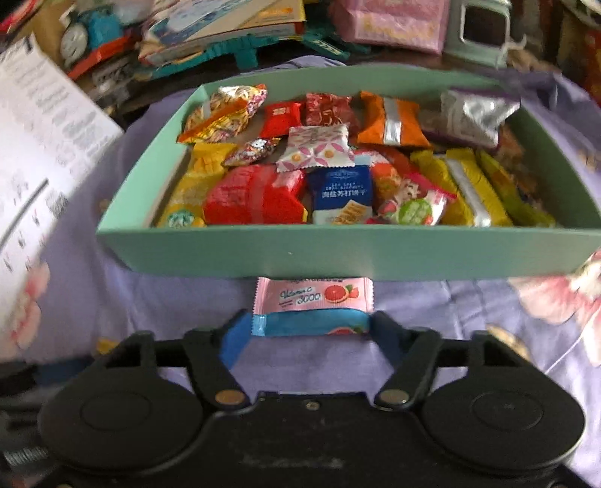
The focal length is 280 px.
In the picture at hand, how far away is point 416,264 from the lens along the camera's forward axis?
155 mm

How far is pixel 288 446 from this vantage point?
0.137ft

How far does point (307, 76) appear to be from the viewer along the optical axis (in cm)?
27.9

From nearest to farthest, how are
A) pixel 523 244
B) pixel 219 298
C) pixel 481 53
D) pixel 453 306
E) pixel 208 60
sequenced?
pixel 523 244 → pixel 453 306 → pixel 219 298 → pixel 481 53 → pixel 208 60

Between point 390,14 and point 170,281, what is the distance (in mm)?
528

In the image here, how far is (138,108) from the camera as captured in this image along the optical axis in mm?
450

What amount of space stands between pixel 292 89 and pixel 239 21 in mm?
232

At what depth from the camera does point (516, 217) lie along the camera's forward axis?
17.6 cm

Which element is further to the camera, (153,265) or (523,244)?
(153,265)

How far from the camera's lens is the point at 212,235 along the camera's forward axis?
0.479 feet

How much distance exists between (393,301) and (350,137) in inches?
6.21

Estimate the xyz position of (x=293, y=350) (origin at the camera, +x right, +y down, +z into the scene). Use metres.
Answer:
(-0.011, 0.061, 0.157)

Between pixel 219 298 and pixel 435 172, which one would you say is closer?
pixel 219 298

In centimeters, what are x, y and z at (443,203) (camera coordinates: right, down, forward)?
(9.0, -3.0, 17.4)

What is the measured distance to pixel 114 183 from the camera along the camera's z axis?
282 millimetres

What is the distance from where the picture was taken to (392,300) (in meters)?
0.17

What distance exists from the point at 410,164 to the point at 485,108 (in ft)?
0.36

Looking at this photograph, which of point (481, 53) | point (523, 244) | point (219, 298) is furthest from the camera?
point (481, 53)

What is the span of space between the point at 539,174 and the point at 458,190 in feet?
0.38

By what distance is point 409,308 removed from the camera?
0.16 m

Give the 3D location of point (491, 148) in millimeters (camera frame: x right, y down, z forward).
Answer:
(158, -86, 196)

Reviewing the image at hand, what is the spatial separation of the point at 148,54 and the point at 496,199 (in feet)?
1.90
